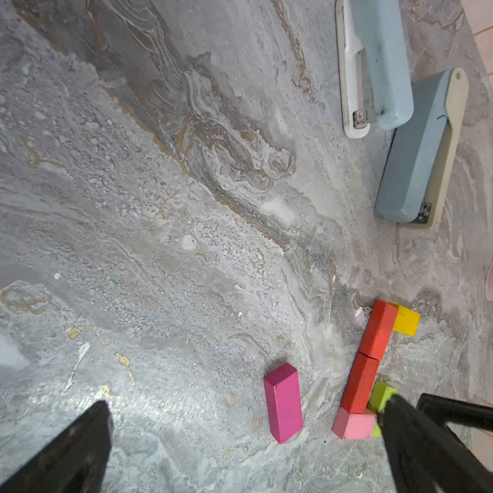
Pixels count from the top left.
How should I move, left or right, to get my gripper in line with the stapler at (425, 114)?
From what I can see, right.
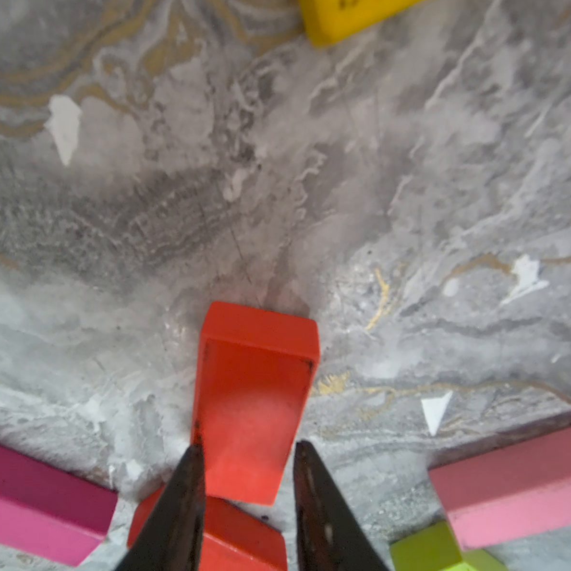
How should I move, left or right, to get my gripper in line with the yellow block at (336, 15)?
From what I can see, right.
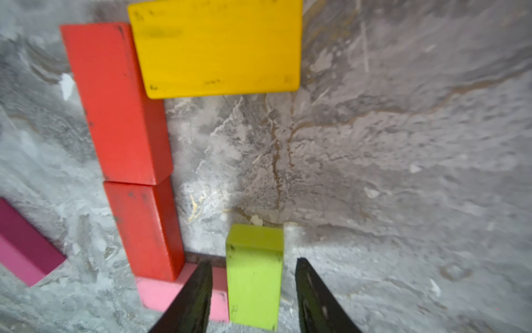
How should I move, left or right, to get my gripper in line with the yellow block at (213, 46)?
From what I can see, left.
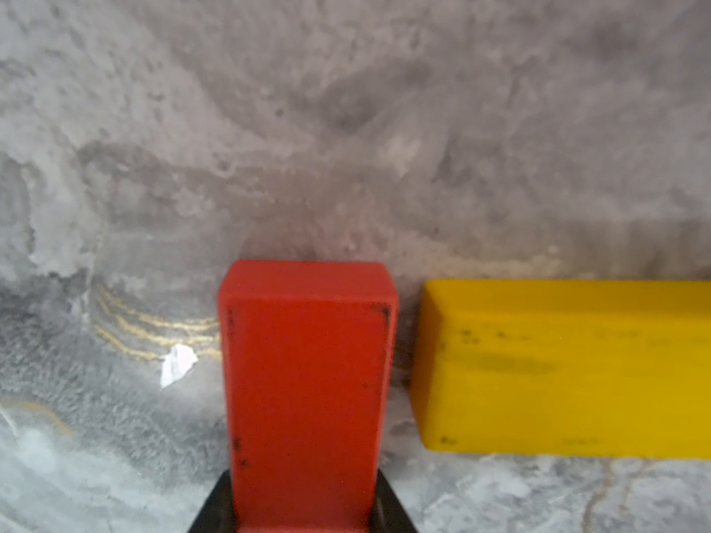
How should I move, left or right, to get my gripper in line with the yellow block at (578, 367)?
From what I can see, right.
